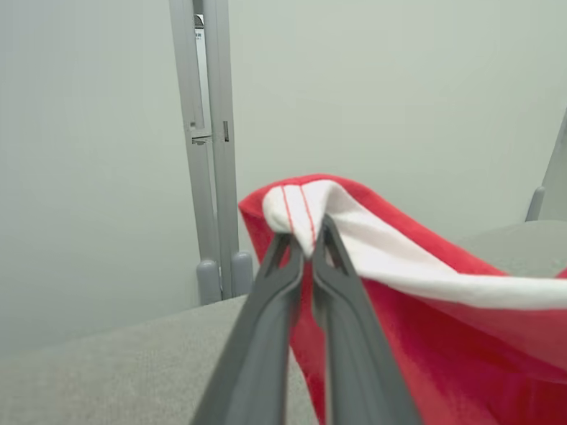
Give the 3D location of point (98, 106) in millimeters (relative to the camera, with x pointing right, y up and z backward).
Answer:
(-268, 155, -511)

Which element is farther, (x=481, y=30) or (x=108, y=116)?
(x=481, y=30)

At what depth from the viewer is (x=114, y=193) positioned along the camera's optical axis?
0.570m

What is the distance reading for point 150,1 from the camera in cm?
48.2

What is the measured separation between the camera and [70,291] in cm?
60.8

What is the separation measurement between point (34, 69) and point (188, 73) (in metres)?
0.201

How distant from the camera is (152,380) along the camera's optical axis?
29.2cm

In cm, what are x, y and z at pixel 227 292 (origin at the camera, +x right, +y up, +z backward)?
(-11.6, -16.5, -73.7)

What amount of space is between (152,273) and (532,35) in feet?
3.207

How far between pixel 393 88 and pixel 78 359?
0.664 meters

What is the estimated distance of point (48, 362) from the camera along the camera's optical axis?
1.032ft

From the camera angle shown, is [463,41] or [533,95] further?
[533,95]

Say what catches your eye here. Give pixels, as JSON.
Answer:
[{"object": "garment", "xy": [482, 332]}]

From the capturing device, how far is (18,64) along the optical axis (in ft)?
1.496

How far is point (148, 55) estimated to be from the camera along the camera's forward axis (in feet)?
1.668

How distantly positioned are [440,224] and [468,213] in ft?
0.337

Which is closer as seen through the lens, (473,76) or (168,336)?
(168,336)

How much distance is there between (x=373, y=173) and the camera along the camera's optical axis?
2.468 ft
